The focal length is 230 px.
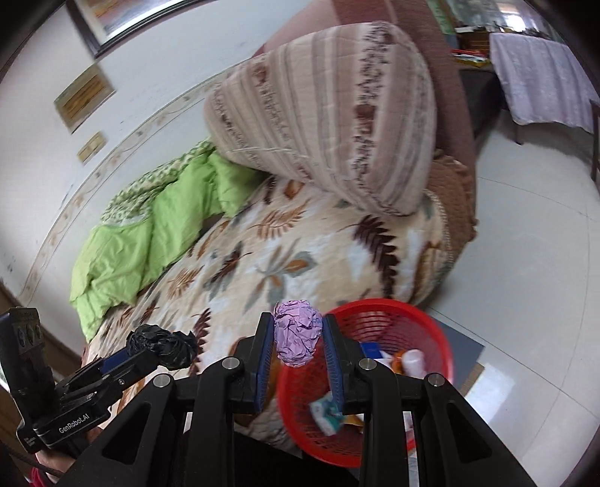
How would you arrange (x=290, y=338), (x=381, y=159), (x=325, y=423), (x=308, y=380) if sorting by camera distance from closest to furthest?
1. (x=290, y=338)
2. (x=325, y=423)
3. (x=381, y=159)
4. (x=308, y=380)

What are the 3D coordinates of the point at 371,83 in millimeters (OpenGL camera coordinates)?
(91, 212, -209)

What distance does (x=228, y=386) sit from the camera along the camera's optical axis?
0.220ft

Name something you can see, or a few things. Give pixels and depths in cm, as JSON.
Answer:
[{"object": "red basket", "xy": [428, 333], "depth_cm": 22.6}, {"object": "crumpled purple paper ball", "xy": [298, 337], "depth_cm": 11.9}]

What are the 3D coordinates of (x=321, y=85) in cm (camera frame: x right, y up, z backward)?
(3.7, 24.7, -25.9)

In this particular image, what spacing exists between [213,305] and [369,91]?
479mm

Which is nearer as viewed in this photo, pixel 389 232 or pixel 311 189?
pixel 389 232

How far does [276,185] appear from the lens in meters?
0.770

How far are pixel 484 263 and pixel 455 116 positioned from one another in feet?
1.647

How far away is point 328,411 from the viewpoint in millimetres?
246

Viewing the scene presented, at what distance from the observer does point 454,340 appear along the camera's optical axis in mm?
327

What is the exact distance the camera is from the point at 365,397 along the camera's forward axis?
0.207ft

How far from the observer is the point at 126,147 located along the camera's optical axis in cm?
81.4

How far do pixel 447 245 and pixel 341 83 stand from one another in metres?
0.367

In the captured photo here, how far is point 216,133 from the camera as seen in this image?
687 millimetres

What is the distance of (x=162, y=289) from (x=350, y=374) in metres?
0.778

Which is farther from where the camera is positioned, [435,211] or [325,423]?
[435,211]

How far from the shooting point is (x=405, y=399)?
0.060 meters
